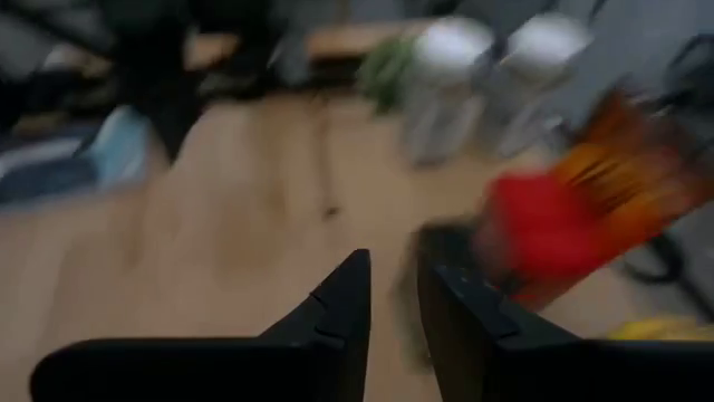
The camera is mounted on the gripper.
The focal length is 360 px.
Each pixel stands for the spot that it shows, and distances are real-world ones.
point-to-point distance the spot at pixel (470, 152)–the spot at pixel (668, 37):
2941 mm
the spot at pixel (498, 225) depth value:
201 mm
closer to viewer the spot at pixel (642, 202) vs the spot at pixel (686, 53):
The spot at pixel (642, 202)
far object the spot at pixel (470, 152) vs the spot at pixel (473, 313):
The spot at pixel (470, 152)
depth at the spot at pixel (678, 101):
1874 mm
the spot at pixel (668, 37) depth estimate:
2330 mm
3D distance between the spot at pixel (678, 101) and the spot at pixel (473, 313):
2505 mm
